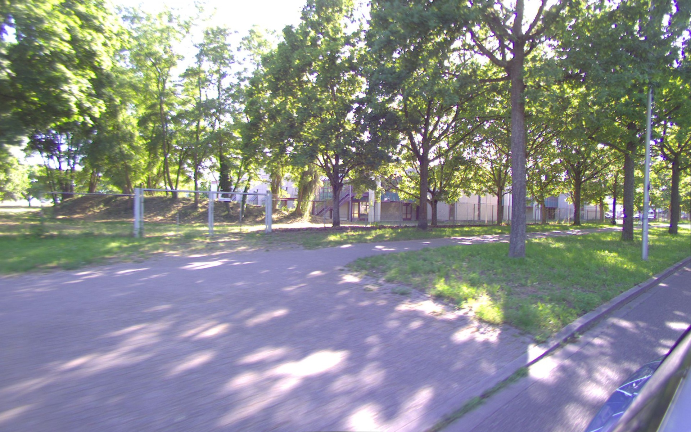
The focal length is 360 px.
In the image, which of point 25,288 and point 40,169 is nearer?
point 25,288

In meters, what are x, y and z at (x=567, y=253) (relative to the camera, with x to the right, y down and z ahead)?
(6.87, 1.20, 10.82)

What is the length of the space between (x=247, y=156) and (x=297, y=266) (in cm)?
1180

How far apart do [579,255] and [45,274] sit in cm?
1295

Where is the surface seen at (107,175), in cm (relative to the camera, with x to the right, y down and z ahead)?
(-1826, -277, 2799)

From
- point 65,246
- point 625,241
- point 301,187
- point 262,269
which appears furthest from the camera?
point 301,187

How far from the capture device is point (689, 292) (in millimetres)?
6870

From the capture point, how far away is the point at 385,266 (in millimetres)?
8045

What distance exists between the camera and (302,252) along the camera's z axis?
10.3 m

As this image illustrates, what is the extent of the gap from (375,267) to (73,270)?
6292 mm

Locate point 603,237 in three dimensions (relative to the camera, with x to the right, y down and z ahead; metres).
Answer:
(13.13, 1.21, 17.88)

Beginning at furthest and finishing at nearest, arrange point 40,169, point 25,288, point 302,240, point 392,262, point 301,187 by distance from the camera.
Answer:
point 40,169
point 301,187
point 302,240
point 392,262
point 25,288

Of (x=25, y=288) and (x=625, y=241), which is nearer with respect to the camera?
(x=25, y=288)

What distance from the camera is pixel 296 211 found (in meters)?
35.5

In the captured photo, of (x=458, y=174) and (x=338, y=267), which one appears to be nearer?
(x=338, y=267)

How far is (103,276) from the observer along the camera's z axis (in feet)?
22.4

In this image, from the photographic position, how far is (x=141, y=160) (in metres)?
34.2

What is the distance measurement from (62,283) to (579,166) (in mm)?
40140

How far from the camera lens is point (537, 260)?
29.2 feet

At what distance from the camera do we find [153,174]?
41.4 metres

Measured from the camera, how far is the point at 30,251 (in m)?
8.94

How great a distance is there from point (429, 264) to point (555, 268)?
9.02ft

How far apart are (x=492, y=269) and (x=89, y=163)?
28.7m
